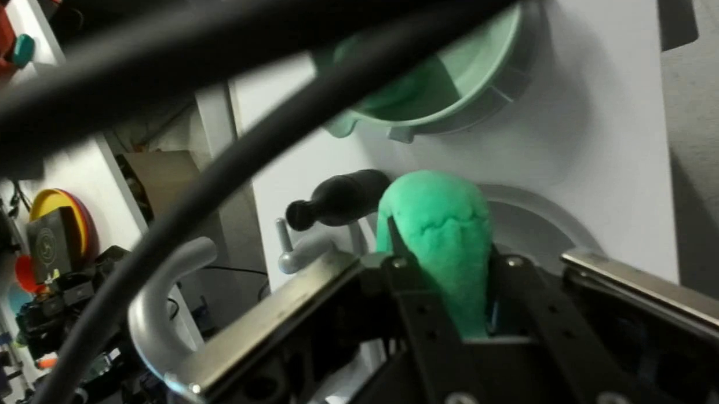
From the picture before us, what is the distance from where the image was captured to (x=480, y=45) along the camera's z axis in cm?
24.7

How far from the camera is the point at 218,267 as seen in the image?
1592 millimetres

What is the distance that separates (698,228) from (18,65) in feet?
5.152

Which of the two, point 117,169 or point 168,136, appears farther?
point 168,136

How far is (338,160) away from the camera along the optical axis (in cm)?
34.6

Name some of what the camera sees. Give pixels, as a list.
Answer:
- rounded green sponge (441, 208)

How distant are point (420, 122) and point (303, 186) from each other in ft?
0.531

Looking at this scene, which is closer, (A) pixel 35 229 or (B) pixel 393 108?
(B) pixel 393 108

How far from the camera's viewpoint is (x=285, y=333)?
0.101 metres

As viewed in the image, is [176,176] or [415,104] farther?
[176,176]

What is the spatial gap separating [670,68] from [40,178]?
58.27 inches

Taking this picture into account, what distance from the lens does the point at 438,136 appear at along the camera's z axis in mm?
306

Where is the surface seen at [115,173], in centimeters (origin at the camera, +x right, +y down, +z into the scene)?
(-51.7, -6.0, 90.6)

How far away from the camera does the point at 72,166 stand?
3.095 ft

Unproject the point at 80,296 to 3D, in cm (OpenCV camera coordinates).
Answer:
(-46.9, 15.9, 71.8)

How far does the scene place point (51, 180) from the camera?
0.980m

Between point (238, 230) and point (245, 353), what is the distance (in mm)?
1558

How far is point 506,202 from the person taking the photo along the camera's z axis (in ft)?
0.953
